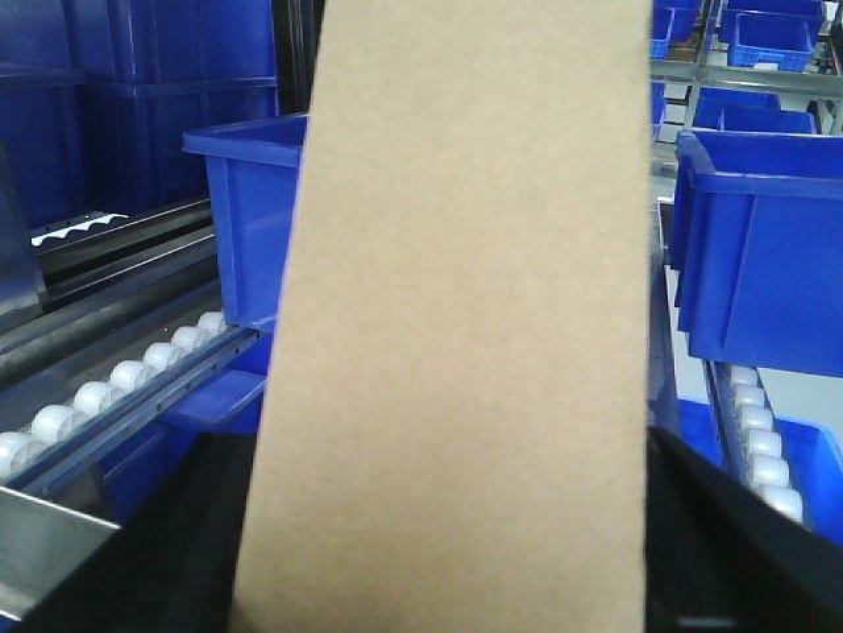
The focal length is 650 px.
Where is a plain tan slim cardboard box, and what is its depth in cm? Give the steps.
Position in the image: (461, 303)
Opposite edges: (280, 314), (647, 319)
Span in pixels = √((647 − 280)² + (319 − 314)²) = 367 px
Actual span ≈ 4.9 cm
Depth = focal length × actual span ÷ span in pixels = 650 × 4.9 ÷ 367 = 8.7 cm
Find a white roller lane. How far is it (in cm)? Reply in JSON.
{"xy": [106, 389], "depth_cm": 48.4}
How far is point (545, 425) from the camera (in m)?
0.08
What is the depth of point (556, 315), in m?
0.09
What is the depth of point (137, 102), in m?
0.81
